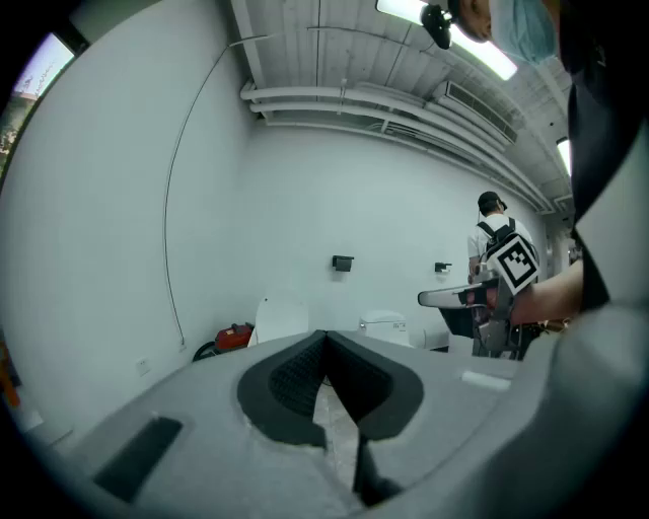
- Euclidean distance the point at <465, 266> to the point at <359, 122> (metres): 2.2
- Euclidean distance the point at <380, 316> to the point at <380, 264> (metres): 0.5
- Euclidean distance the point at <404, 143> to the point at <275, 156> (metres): 1.6
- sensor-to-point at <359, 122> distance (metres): 1.5
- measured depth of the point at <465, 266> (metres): 1.5
